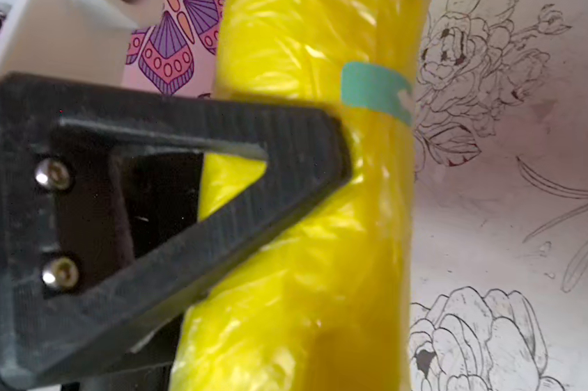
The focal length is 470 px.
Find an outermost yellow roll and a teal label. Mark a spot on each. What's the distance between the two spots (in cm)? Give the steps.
Outermost yellow roll: pixel (290, 384), depth: about 9.0 cm
Teal label: pixel (373, 88), depth: about 10.1 cm
Gap across the image: about 5.9 cm
Depth gap = 10.1 - 9.0 = 1.1 cm
Total distance = sqrt(gap across the image^2 + depth gap^2) = sqrt(5.9^2 + 1.1^2) = 6.0 cm
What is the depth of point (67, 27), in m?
0.147
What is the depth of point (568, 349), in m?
0.230
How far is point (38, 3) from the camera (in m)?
0.138
